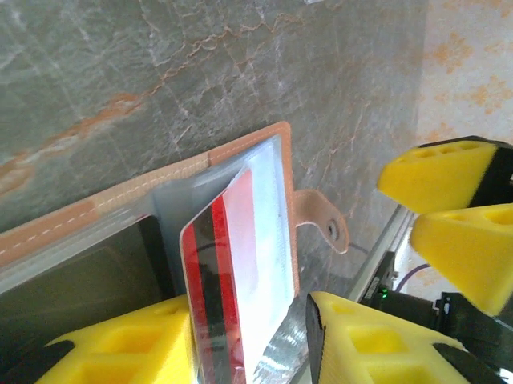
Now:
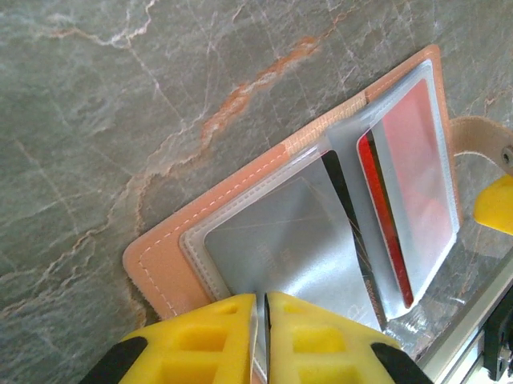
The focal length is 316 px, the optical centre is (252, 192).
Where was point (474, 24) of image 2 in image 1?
[316, 84]
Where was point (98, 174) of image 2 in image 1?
out of view
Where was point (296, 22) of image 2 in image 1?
[108, 76]
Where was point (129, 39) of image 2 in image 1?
out of view
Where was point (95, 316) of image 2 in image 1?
out of view
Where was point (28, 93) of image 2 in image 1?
out of view
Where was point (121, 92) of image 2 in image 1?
out of view
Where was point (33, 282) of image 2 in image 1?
out of view
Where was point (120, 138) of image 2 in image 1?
out of view
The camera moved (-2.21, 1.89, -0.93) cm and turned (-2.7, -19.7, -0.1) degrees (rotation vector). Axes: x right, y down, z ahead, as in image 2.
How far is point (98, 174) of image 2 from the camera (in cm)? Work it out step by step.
Match in image 1: out of view, so can't triangulate
Estimated depth ≈ 7.2 cm
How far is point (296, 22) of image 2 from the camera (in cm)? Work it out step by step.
Match in image 1: (108, 76)
Lens distortion: small
With the camera's turn undone = (108, 76) rotated by (2.7, 19.7, 0.1) degrees = (224, 70)
Disparity in x = 224 − 296 = -72 px
Pixels from centre = 224 − 252 = -28 px
Depth = (focal length × move right − pixels from centre × move ahead) ÷ disparity = (316 × (-2.21) − (-28) × (-0.93)) ÷ (-72) = (-698.36 − 26.04) ÷ (-72) = -724.4 ÷ (-72) = 10.1 cm
